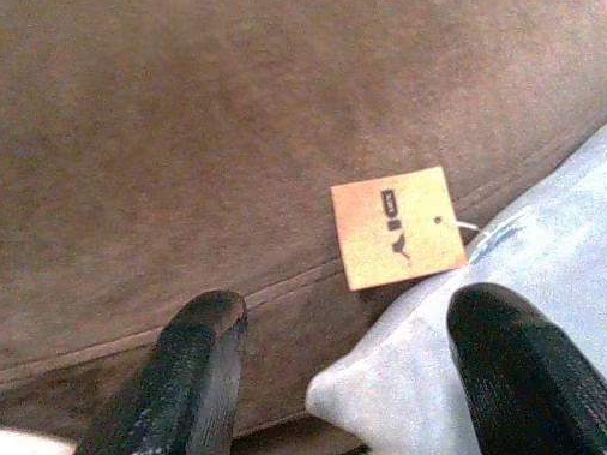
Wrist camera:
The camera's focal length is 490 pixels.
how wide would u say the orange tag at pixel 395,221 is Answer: About 4.5 centimeters.
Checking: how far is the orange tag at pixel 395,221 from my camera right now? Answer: About 18.8 centimeters.
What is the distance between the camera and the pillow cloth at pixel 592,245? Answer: About 17.2 centimeters.
